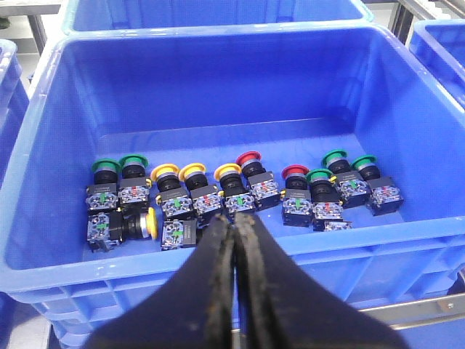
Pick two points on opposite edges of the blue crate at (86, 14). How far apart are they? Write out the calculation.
Actual span ~ 42.0 cm
Edges: (65, 17), (373, 17)
Apparent span = 373 - 65 = 308 px
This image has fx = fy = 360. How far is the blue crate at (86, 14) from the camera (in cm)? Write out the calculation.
Depth = focal length * actual span / apparent span = 360 * 42.0 / 308 = 49.1 cm
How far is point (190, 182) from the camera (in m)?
0.457
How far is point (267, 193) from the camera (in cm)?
45.1
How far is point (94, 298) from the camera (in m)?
0.268
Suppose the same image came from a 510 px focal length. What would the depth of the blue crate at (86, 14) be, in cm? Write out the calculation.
Depth = focal length * actual span / apparent span = 510 * 42.0 / 308 = 69.5 cm
